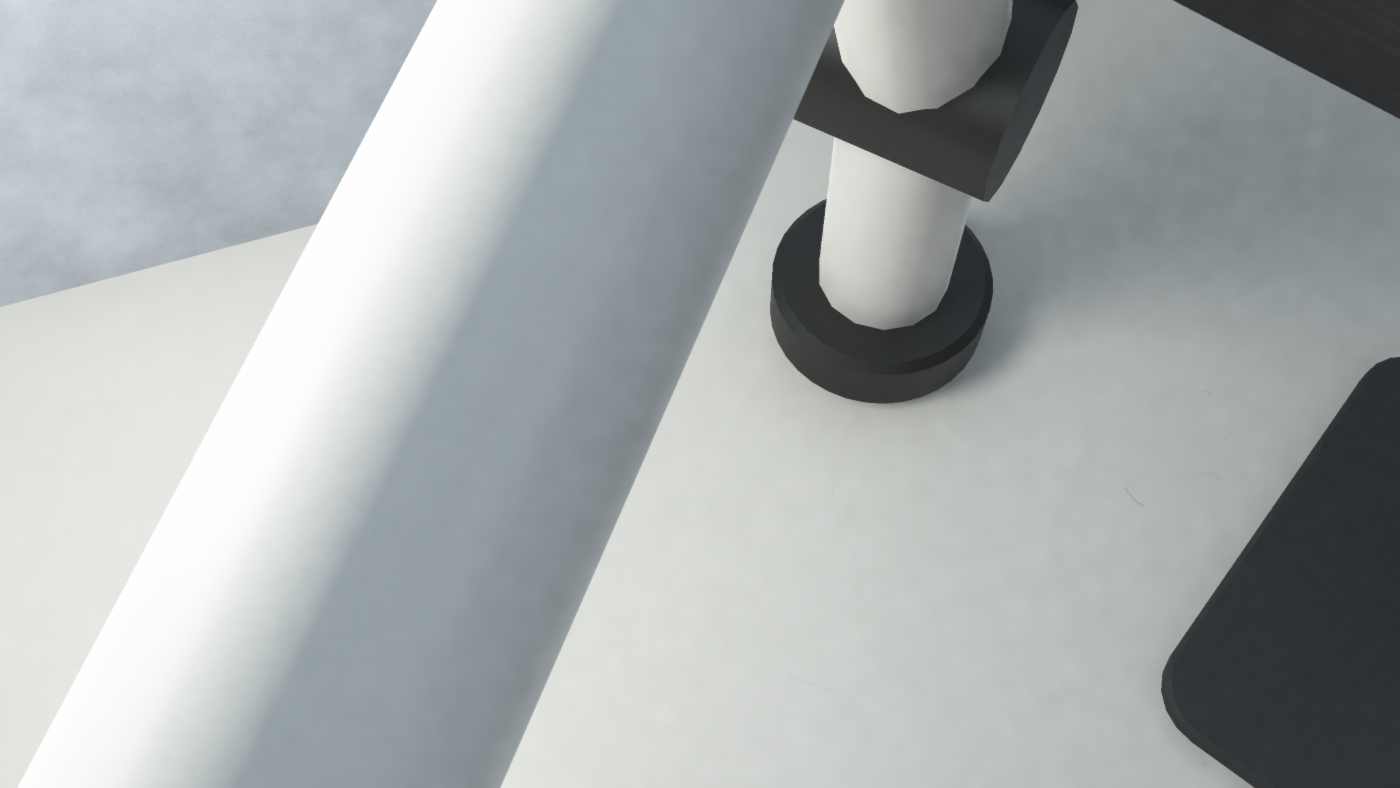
Camera-to-pixel [152, 191] range? Roughly is fine. 64 centimeters from the camera.
Estimate the true distance between pixel [100, 757] and pixel [378, 93]. Roughly is fine. I'd say 50 centimeters.
Is the separation between pixel [1057, 96] and the camera under 200 centimeters? True or false? True
Pixel [894, 325] vs pixel [293, 392]: is the first one nearer the camera? True or false? False
camera-to-pixel [844, 39] minus camera-to-pixel [100, 757]? Roughly is fine. Just about 28 centimeters.
Please report the distance between the lens and pixel [378, 93]. Roughly is fine. It's about 63 centimeters away.
